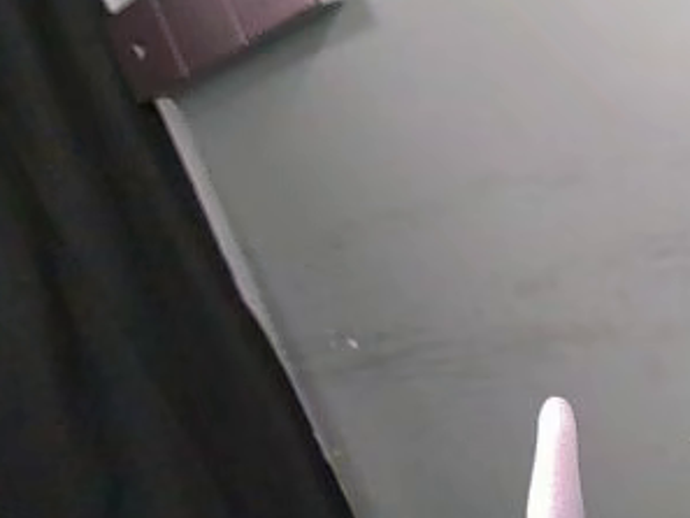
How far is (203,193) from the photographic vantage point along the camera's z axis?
97.0 cm

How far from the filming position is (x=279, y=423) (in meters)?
0.960

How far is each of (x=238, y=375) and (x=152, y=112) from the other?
277 millimetres

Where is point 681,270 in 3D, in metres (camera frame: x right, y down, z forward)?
(0.257, 0.009, 0.673)

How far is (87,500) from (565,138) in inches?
22.88

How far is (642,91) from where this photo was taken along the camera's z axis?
0.646 meters

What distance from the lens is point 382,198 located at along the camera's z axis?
32.94 inches

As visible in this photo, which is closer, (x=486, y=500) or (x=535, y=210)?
(x=535, y=210)

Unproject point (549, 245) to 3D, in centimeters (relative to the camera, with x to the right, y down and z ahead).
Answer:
(16.9, -1.2, 74.1)

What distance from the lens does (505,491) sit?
863 millimetres

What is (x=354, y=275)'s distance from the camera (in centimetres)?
89.1

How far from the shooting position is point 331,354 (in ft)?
3.123

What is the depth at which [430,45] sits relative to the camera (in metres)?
0.747

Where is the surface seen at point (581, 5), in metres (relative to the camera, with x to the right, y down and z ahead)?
(0.174, -0.187, 0.653)

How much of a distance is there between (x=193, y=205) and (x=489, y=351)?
1.126 feet

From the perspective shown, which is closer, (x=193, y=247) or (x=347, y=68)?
(x=347, y=68)

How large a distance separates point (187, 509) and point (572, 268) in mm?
482

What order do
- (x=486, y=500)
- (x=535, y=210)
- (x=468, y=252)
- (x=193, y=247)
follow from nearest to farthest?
(x=535, y=210) → (x=468, y=252) → (x=486, y=500) → (x=193, y=247)

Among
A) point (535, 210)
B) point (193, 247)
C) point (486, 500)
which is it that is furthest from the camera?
point (193, 247)

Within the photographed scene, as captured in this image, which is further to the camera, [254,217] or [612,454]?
[254,217]

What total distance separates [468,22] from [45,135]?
0.439 metres

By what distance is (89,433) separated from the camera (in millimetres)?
937

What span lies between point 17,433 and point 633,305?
58.0 cm
